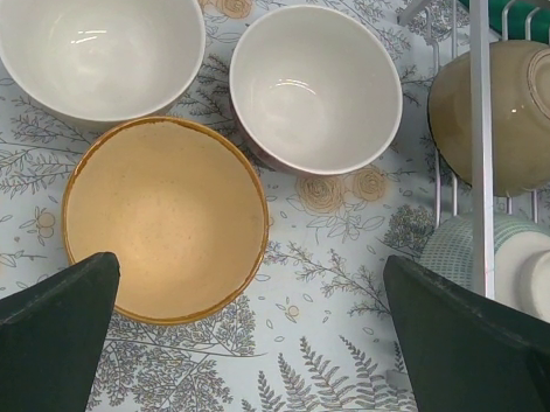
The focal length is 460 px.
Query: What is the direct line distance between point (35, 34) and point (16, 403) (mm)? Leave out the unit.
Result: 250
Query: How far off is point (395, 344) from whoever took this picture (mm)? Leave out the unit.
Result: 336
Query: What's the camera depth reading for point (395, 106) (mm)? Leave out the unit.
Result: 305
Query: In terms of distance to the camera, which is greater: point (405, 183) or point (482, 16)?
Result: point (405, 183)
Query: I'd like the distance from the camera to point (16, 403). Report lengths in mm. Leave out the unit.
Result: 86
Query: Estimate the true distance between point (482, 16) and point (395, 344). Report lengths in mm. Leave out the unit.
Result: 230
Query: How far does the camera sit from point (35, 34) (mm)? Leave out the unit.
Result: 269
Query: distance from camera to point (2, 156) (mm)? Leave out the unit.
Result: 286
